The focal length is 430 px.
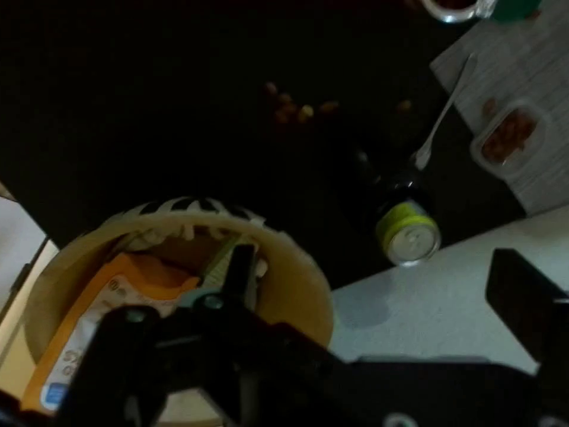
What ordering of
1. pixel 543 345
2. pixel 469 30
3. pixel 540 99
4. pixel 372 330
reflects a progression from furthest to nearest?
pixel 372 330 → pixel 540 99 → pixel 469 30 → pixel 543 345

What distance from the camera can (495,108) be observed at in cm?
53.1

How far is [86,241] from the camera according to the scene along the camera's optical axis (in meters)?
0.38

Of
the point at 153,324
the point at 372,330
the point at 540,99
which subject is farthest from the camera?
the point at 372,330

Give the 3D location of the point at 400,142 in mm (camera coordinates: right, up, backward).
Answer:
(145, 88, -540)

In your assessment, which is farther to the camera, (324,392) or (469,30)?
(469,30)

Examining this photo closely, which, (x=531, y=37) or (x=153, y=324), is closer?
(x=153, y=324)

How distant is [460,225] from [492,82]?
20.4cm

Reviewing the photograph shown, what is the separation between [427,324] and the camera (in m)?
0.60

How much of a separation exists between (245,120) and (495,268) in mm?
387

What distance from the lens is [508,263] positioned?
14.6 cm

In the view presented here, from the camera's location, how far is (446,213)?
60.9cm

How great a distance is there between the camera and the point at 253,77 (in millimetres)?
476

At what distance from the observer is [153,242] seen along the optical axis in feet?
1.59

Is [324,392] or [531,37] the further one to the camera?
[531,37]

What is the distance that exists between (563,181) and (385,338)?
13.07 inches

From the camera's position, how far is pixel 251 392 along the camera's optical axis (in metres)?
0.10

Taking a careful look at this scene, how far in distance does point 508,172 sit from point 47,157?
57.5 cm

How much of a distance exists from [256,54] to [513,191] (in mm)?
400

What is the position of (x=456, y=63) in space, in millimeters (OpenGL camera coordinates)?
(197, 171, -496)

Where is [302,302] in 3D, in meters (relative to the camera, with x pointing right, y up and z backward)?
(0.020, -0.101, -0.491)

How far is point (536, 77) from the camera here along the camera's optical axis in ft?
1.69

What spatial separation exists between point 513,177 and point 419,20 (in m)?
0.26
